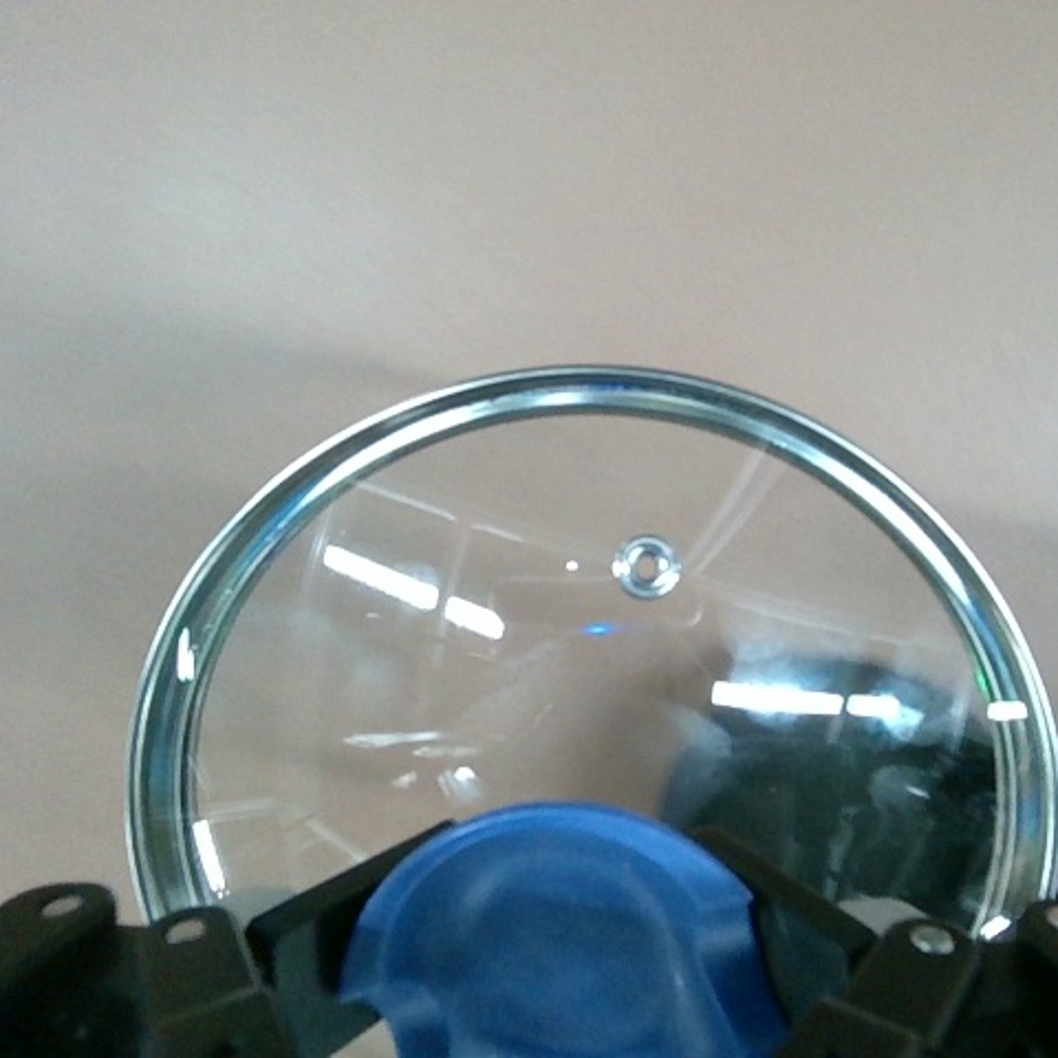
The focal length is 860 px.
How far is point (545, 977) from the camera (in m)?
0.11
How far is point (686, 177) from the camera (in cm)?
34.4
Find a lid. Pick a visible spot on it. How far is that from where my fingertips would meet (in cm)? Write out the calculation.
Where the fingertips would meet: pixel (585, 861), depth: about 16.4 cm
Lid: pixel (629, 589), depth: about 31.3 cm
Forward = object depth - fingertip depth = 31.3 - 16.4 = 14.9 cm
Right of the fingertips: about 0.7 cm
Down from the fingertips: about -4.4 cm
Distance = sqrt(forward^2 + right^2 + down^2) = sqrt(14.9^2 + 0.7^2 + (-4.4)^2) = 15.6 cm
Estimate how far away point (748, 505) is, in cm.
32.6
